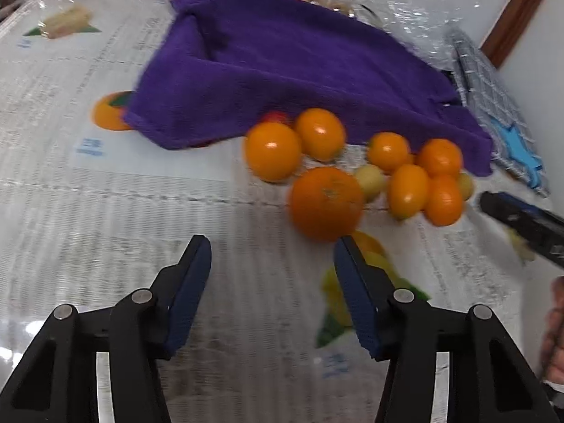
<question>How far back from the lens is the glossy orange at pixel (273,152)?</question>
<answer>5.8 inches</answer>
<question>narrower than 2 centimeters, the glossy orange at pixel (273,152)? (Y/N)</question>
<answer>N</answer>
